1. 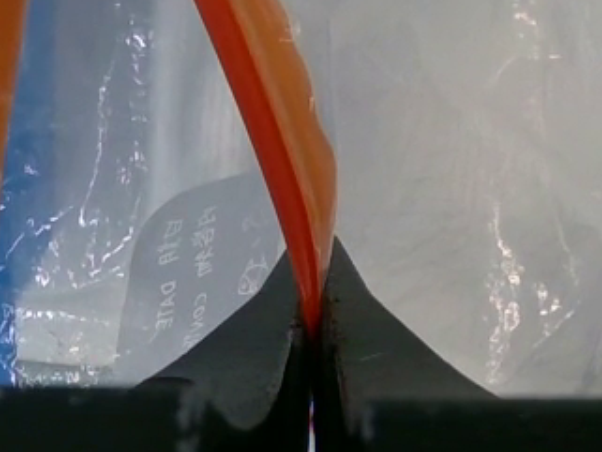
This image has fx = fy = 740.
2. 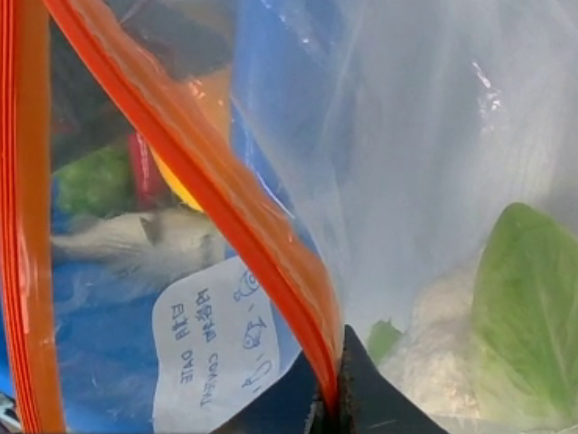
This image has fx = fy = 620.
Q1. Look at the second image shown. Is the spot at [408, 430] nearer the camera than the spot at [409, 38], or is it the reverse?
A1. Of the spot at [408, 430] and the spot at [409, 38], the camera is closer to the spot at [408, 430].

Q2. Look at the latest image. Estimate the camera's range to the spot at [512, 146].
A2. The photo places the spot at [512, 146] at a depth of 0.288 m.

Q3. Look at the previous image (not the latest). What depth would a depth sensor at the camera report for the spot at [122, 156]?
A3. The range from the camera to the spot at [122, 156] is 0.331 m.

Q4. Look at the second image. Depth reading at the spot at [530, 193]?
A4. The spot at [530, 193] has a depth from the camera of 0.287 m.

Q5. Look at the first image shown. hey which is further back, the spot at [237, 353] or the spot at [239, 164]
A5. Out of the spot at [237, 353] and the spot at [239, 164], the one further from the camera is the spot at [239, 164].

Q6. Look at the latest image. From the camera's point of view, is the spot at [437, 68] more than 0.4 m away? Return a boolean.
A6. False

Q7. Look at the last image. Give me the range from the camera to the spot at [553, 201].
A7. The camera depth at the spot at [553, 201] is 0.285 m.

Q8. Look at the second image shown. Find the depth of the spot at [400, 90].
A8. The depth of the spot at [400, 90] is 0.304 m.

